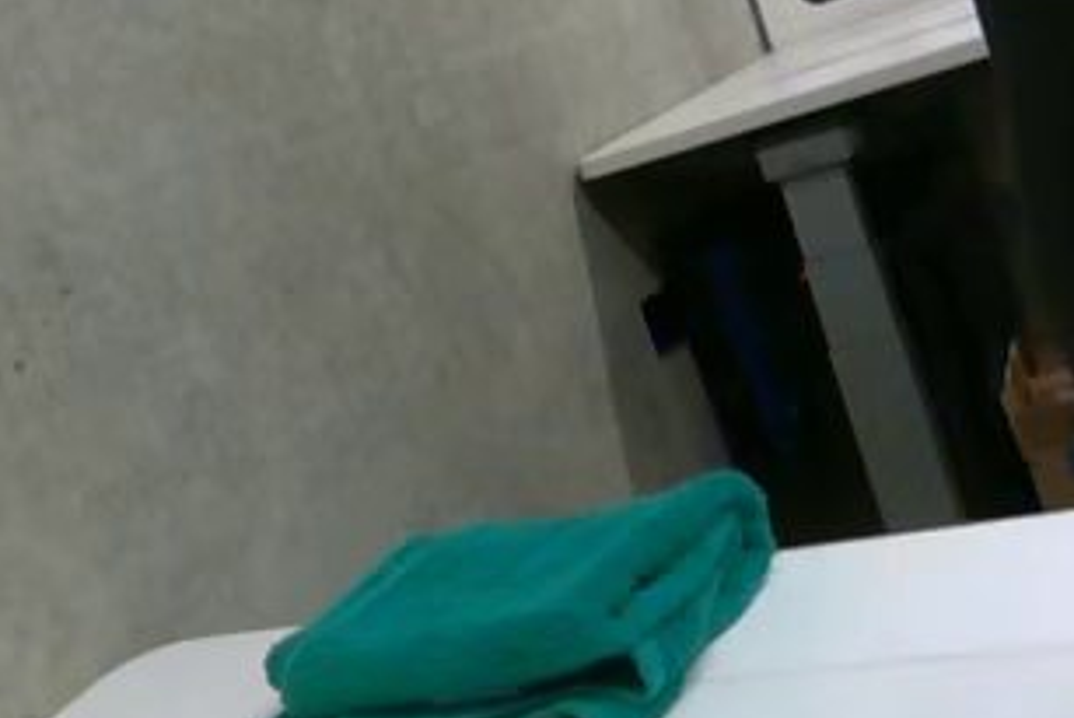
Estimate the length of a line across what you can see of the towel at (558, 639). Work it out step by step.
Real size ≈ 22.7 cm
Endpoints: (280, 701), (752, 597)
Size in the image = sqrt((752 - 280)^2 + (701 - 597)^2) = 483 px
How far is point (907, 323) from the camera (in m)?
1.652
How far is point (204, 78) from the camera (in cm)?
115.5
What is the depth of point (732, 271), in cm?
196.4
